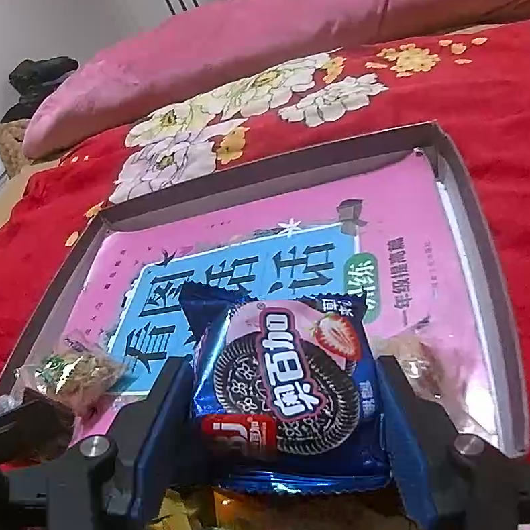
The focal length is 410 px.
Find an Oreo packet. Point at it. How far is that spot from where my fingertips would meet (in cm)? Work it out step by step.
Where the fingertips would meet: pixel (287, 373), depth ≈ 12.9 cm
Oreo packet: pixel (286, 406), depth ≈ 10.3 cm
Ahead = object depth − fingertip depth = 10.3 − 12.9 = -2.6 cm
Right of the fingertips ≈ 0.0 cm
Down from the fingertips ≈ 0.2 cm
Distance = √(ahead² + right² + down²) = √((-2.6)² + 0.0² + 0.2²) = 2.6 cm
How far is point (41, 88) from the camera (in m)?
1.797
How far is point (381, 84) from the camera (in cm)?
37.3
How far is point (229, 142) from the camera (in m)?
0.377
